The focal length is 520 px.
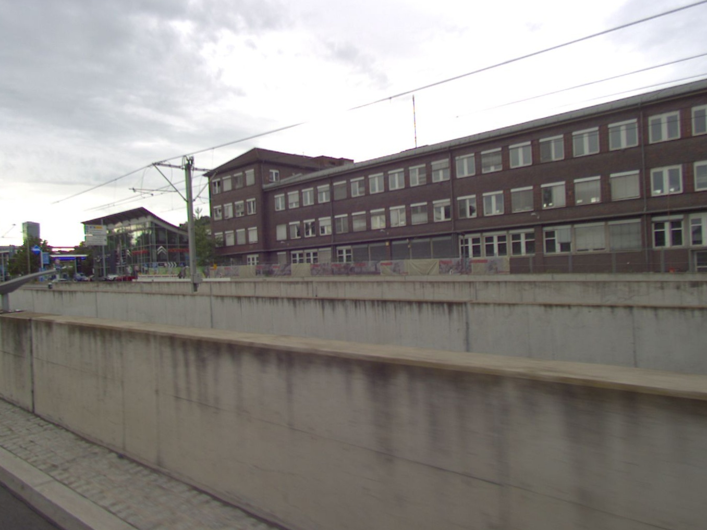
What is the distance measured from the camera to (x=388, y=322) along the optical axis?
1379 centimetres

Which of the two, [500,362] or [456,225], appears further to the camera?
[456,225]

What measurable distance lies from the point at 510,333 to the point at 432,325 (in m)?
1.95

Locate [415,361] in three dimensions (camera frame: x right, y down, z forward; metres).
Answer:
(1.54, 2.39, 13.25)

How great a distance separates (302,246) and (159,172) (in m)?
38.8

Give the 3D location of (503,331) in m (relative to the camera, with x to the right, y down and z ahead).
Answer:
(3.32, 1.44, 11.82)

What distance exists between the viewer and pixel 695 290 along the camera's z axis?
60.3 ft

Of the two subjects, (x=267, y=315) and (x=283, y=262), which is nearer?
(x=267, y=315)

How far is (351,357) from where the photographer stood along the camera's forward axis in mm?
14604

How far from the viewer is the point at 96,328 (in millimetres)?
25616

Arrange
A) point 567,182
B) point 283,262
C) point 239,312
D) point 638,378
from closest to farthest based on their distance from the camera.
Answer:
1. point 638,378
2. point 239,312
3. point 567,182
4. point 283,262

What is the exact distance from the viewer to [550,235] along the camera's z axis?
52.5 metres

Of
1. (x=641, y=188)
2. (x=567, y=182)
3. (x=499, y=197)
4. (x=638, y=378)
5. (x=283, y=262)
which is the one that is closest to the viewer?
(x=638, y=378)

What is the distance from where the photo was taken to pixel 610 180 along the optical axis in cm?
4209

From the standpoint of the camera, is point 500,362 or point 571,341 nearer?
point 571,341

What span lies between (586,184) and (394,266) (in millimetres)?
17986

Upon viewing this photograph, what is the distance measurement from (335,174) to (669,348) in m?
52.0

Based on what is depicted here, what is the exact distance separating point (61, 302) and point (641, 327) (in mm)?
28954

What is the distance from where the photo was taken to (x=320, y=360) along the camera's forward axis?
15.3 m

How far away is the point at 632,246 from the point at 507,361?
34608 mm

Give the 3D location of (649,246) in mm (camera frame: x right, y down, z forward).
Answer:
(21934, -1332, 40299)

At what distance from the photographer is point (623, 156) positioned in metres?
41.5

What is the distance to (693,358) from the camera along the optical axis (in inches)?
381
